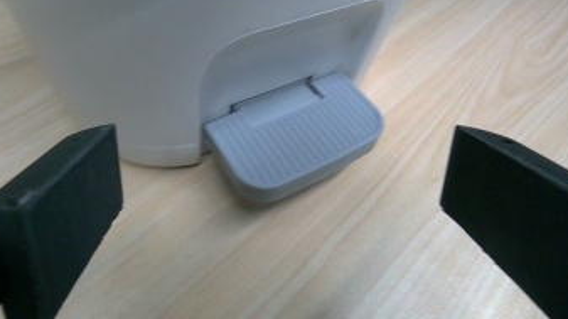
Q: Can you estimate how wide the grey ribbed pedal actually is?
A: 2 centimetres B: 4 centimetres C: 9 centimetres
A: B
